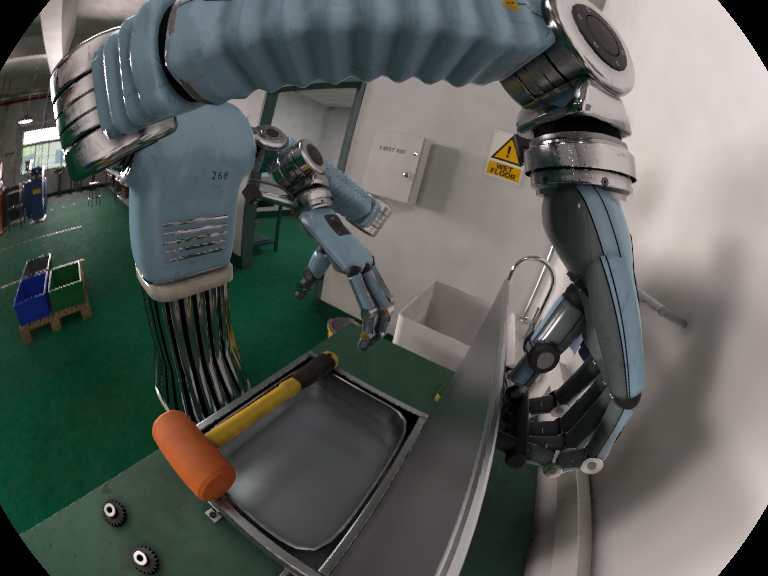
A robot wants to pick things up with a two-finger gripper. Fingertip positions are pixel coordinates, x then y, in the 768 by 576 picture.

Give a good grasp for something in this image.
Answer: [[109, 530], [123, 498]]

